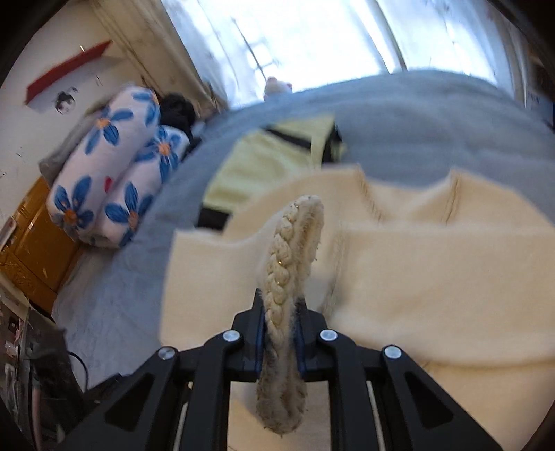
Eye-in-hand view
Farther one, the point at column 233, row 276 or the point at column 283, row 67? point at column 283, row 67
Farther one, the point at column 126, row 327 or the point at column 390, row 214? point at column 126, row 327
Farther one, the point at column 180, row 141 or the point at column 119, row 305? point at column 180, row 141
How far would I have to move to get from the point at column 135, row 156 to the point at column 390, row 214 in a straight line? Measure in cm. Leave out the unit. 84.3
